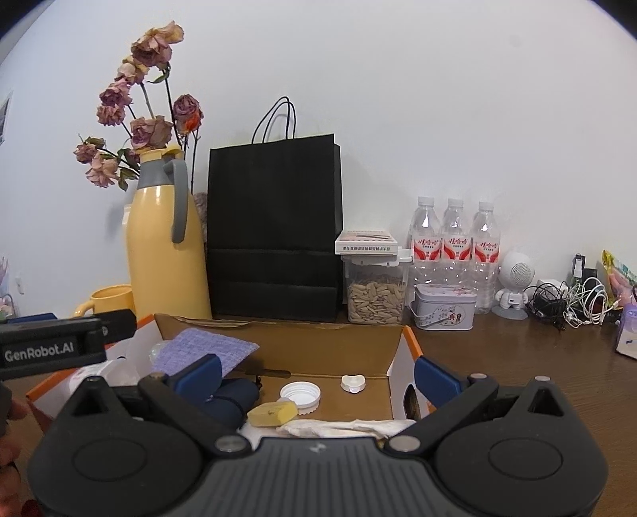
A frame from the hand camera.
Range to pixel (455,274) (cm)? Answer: 53
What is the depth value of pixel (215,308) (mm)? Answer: 567
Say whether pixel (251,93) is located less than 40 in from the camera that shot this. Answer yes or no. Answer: yes
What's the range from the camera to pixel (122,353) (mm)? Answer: 281
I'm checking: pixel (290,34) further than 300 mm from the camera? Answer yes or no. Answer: yes
